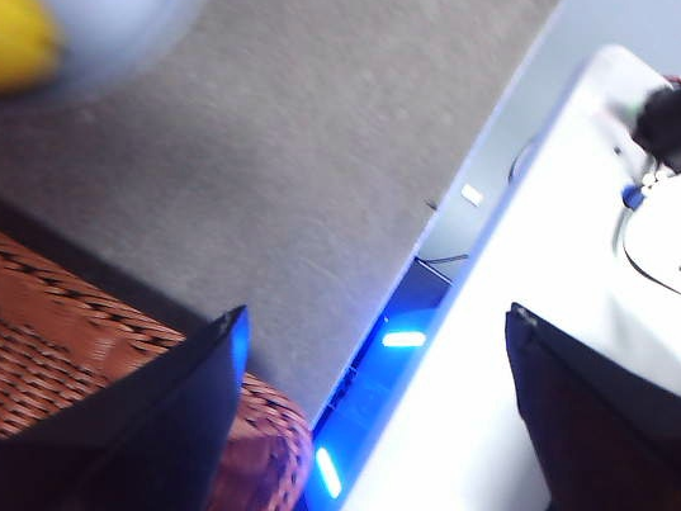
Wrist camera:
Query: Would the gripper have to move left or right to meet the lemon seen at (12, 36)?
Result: Left.
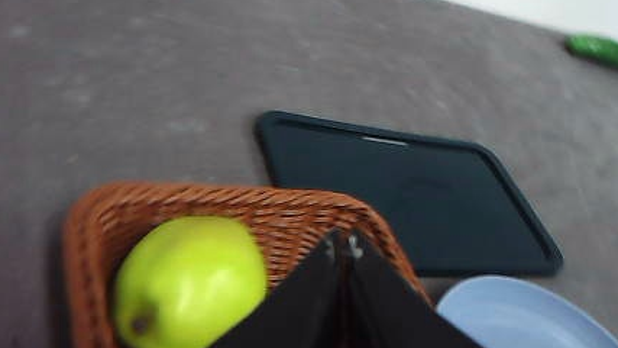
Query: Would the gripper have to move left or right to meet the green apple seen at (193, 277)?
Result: Left.
